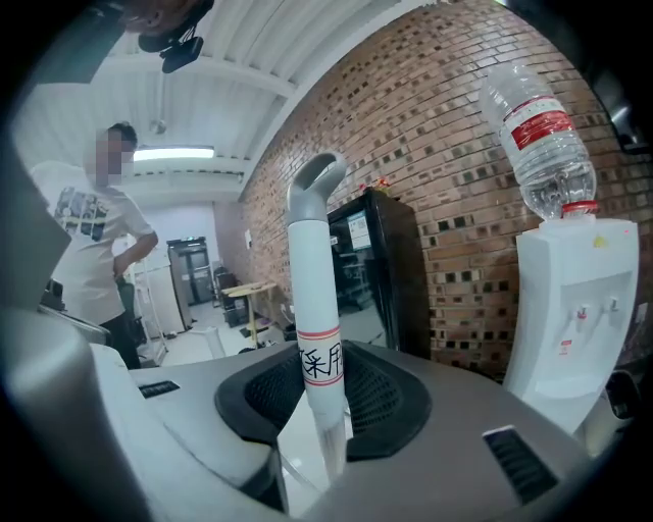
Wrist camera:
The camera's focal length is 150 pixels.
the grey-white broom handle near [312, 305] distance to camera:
0.08 metres
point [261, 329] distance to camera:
2.19 metres
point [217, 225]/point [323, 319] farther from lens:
point [217, 225]
